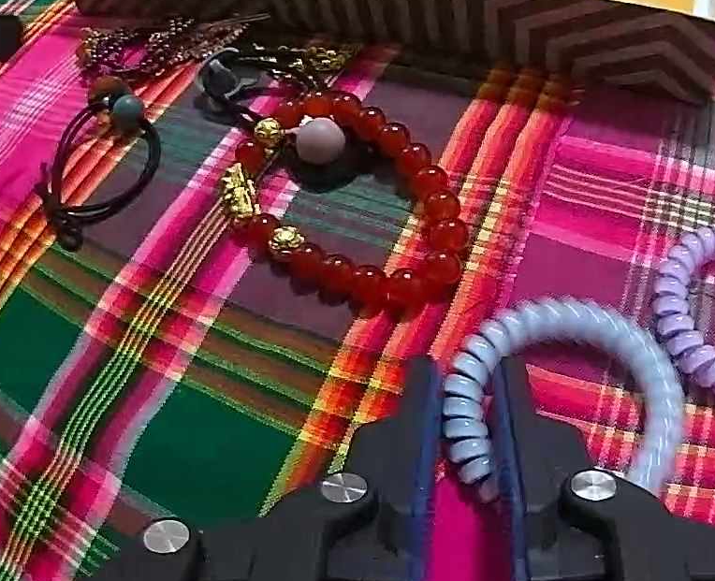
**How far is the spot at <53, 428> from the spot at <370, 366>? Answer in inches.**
3.6 inches.

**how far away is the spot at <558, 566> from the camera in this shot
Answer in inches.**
2.7 inches.

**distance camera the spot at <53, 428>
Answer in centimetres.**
14.3 centimetres.

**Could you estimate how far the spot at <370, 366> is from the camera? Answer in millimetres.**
138 millimetres.

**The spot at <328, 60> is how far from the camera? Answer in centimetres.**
20.0 centimetres.

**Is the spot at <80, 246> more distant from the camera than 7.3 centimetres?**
Yes.

